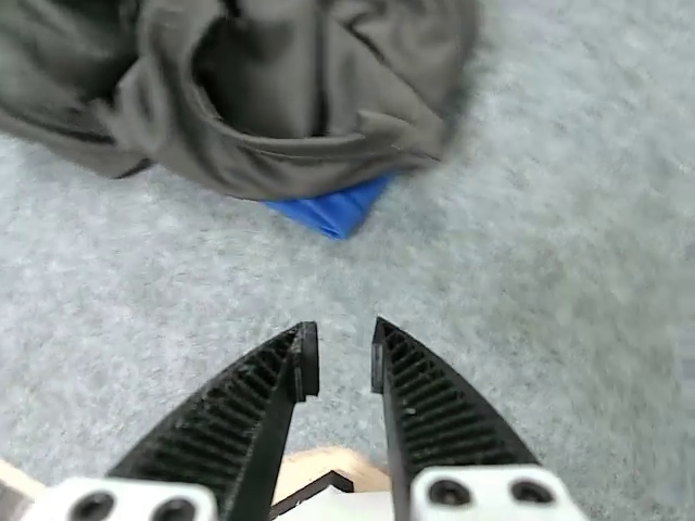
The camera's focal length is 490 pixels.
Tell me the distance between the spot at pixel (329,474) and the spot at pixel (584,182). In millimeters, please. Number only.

194

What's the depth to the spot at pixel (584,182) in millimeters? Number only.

244

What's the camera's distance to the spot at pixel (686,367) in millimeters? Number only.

245

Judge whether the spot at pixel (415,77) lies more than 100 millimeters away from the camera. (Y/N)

Y.

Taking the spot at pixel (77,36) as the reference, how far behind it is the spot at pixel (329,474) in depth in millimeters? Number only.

40

